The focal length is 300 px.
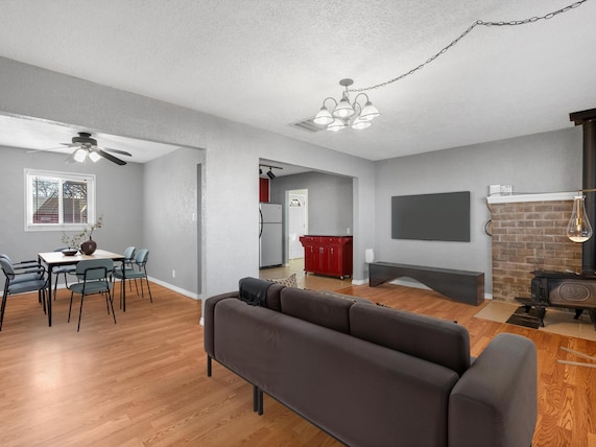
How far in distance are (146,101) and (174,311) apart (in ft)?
9.13

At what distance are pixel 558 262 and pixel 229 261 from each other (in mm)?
4631

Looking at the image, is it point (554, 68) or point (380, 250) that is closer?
point (554, 68)

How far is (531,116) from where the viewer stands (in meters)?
3.76

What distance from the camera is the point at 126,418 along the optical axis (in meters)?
1.94

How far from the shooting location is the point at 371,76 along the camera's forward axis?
271 cm

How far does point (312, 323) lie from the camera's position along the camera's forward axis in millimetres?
1783

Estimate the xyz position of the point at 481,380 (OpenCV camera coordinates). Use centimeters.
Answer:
(69, 59, 113)

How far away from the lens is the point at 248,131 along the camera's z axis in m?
4.08

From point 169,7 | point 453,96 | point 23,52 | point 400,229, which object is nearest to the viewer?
point 169,7

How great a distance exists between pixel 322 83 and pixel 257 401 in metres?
2.72

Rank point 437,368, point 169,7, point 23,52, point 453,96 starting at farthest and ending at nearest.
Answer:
point 453,96 → point 23,52 → point 169,7 → point 437,368

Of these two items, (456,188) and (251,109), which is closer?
(251,109)

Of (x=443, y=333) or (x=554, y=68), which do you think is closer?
(x=443, y=333)

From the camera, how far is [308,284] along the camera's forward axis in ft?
19.9

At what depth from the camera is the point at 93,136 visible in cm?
436

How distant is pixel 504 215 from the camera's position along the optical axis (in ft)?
15.5

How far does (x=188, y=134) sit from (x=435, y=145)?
405cm

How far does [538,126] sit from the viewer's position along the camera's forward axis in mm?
4165

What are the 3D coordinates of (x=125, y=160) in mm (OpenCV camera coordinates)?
(-3589, -1314, 6108)

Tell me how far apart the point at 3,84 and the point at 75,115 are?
1.61 ft

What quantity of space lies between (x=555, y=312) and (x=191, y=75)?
18.1 feet

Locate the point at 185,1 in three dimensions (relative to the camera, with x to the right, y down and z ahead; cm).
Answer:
(-68, -134, 178)
